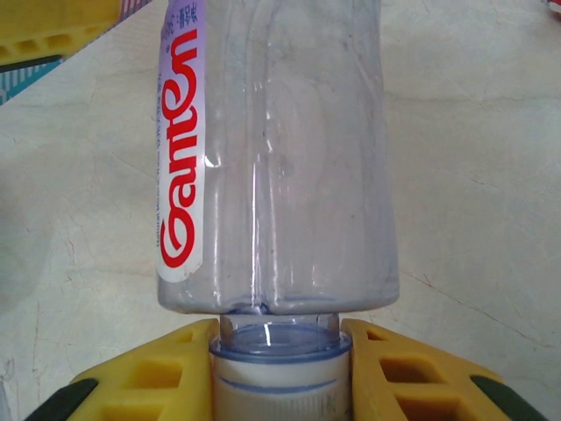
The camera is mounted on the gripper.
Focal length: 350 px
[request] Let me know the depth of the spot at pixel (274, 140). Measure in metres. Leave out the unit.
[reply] 0.060
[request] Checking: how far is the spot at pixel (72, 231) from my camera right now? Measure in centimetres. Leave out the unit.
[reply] 30.1
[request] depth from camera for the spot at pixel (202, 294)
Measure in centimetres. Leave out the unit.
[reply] 6.4
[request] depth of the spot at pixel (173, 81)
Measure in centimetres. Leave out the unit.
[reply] 6.8
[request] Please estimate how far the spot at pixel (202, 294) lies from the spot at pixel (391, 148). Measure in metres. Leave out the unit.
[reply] 0.227
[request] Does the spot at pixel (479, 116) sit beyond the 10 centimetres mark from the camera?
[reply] yes
